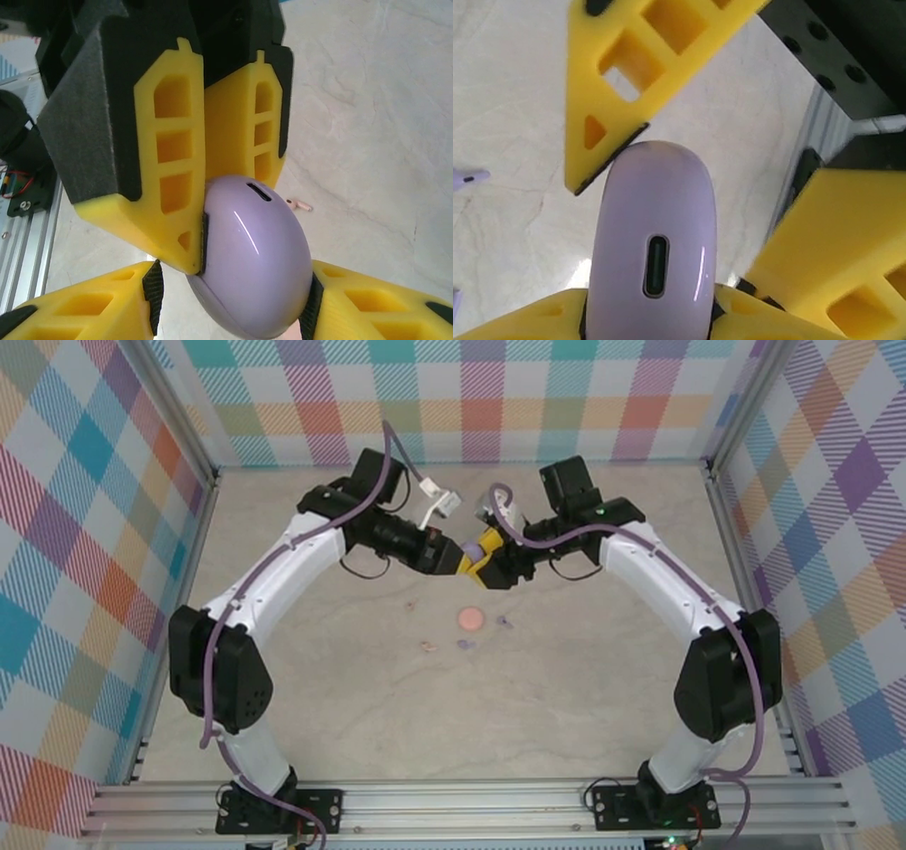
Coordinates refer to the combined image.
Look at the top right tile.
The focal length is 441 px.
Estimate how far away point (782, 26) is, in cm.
13.0
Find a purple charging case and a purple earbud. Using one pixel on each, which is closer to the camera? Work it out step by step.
Purple charging case: pixel (649, 215), depth: about 6.8 cm
Purple earbud: pixel (462, 177), depth: about 28.8 cm
Depths: 6.8 < 28.8
Closer to the camera: purple charging case
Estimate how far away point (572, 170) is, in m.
0.09
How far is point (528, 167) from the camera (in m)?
0.33
